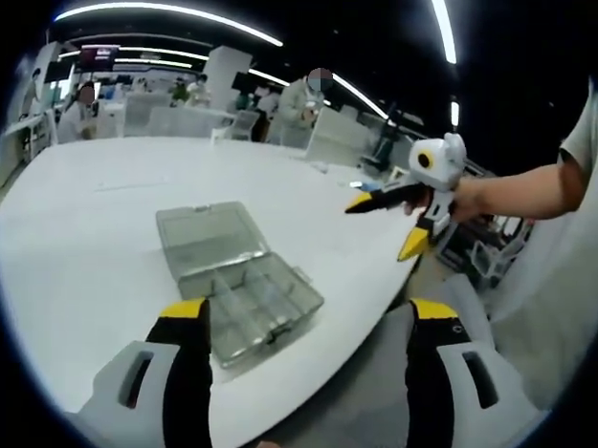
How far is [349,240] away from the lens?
543mm

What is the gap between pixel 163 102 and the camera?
1.189 m

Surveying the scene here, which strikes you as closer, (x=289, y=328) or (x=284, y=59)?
(x=289, y=328)

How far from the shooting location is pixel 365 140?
162.3 cm

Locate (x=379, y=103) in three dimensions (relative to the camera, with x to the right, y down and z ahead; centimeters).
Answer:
(208.4, -313.6, 432.9)

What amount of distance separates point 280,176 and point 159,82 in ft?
16.253

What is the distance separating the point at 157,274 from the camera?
249mm

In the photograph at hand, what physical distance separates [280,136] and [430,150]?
146.7 centimetres

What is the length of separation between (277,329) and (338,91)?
17.728ft

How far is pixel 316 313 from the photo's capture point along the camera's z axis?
299 millimetres

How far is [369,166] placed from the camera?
1980 millimetres

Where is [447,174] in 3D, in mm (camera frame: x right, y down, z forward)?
(204, -67, 219)

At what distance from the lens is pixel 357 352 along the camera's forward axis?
0.264 meters

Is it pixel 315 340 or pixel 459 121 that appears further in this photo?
pixel 459 121

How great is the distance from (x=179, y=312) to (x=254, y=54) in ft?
17.238

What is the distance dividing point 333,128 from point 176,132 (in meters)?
0.995

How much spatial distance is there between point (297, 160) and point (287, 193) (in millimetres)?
566

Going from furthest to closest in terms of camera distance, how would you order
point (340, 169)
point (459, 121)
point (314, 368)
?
point (459, 121)
point (340, 169)
point (314, 368)

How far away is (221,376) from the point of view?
16.9 centimetres

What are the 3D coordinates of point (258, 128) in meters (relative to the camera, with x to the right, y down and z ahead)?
(-0.724, -1.688, 3.279)

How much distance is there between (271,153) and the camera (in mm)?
1157

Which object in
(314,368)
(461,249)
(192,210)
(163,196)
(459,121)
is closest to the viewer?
(314,368)
